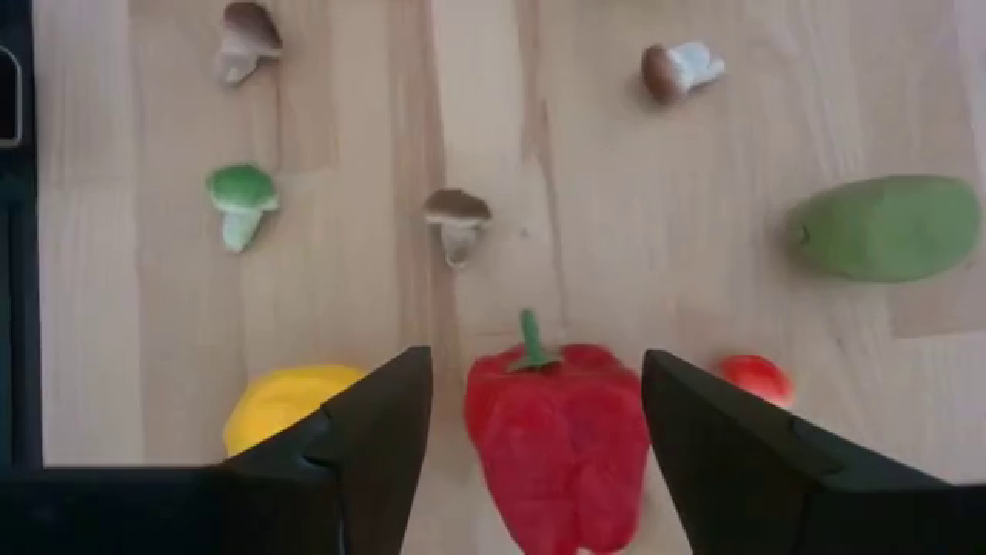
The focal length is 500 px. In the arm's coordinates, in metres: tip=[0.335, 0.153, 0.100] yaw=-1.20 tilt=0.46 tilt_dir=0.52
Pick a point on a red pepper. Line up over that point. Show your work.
Red pepper: at (556, 440)
Where the gripper would land: (541, 351)
Offset right in the picture ≈ 0.004 m
Offset up in the picture ≈ -0.026 m
Picture right, in the arm's axes = (cos(yaw), sin(yaw)) = (cos(-1.20), sin(-1.20)) = (0.362, -0.932)
Picture up, in the arm's axes = (-sin(yaw), cos(yaw)) = (0.932, 0.362)
Move = offset right · picture right + offset up · picture up = 0.004 · (0.362, -0.932) + (-0.026) · (0.932, 0.362) = (-0.023, -0.013) m
Target = tip + move = (0.335, 0.153) + (-0.023, -0.013) = (0.312, 0.140) m
Length of the move = √((-0.023)² + (-0.013)²) = 0.026 m
Lined up before moving (within 0.02 m)? 0.026 ≥ 0.02, so no
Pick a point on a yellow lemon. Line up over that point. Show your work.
Yellow lemon: at (285, 404)
Where the gripper would land: (541, 351)
Offset right in the picture ≈ -0.090 m
Offset up in the picture ≈ -0.020 m
Picture right, in the arm's axes = (cos(yaw), sin(yaw)) = (cos(-1.20), sin(-1.20)) = (0.362, -0.932)
Picture up, in the arm's axes = (-sin(yaw), cos(yaw)) = (0.932, 0.362)
Move = offset right · picture right + offset up · picture up = -0.090 · (0.362, -0.932) + (-0.020) · (0.932, 0.362) = (-0.051, 0.077) m
Target = tip + move = (0.335, 0.153) + (-0.051, 0.077) = (0.284, 0.230) m
Length of the move = √((-0.051)² + 0.077²) = 0.092 m
Lined up before moving (within 0.02 m)? 0.092 ≥ 0.02, so no
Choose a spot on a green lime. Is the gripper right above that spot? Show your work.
Green lime: at (886, 227)
Where the gripper would land: (541, 351)
Offset right in the picture ≈ 0.126 m
Offset up in the picture ≈ 0.045 m
Picture right, in the arm's axes = (cos(yaw), sin(yaw)) = (cos(-1.20), sin(-1.20)) = (0.362, -0.932)
Picture up, in the arm's axes = (-sin(yaw), cos(yaw)) = (0.932, 0.362)
Move = offset right · picture right + offset up · picture up = 0.126 · (0.362, -0.932) + 0.045 · (0.932, 0.362) = (0.088, -0.101) m
Target = tip + move = (0.335, 0.153) + (0.088, -0.101) = (0.423, 0.052) m
Length of the move = √(0.088² + (-0.101)²) = 0.134 m
Lined up (within 0.02 m)? 0.134 ≥ 0.02, so no
